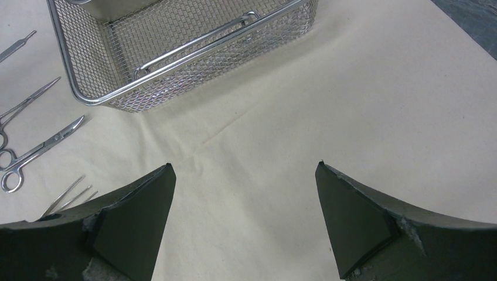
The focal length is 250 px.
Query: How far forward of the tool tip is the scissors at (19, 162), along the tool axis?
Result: 3.6 in ahead.
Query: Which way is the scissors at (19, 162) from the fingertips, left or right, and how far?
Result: 10.9 in left, approximately.
